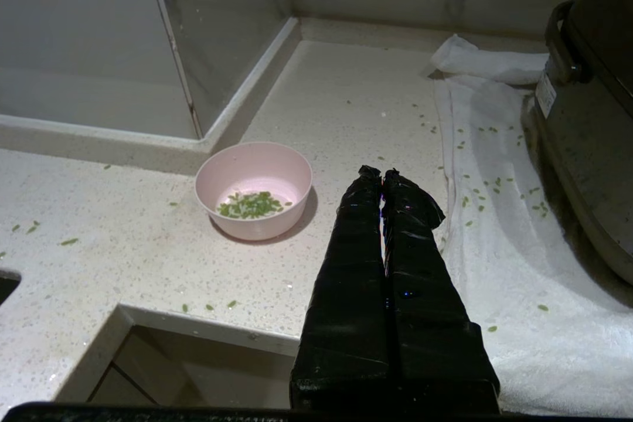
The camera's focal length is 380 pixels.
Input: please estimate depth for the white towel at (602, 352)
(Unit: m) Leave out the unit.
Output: 0.319
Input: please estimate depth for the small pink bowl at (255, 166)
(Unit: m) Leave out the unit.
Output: 0.442
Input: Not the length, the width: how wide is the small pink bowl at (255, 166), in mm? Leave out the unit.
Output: 118
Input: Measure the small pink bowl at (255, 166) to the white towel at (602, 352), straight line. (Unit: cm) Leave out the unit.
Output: 38.3
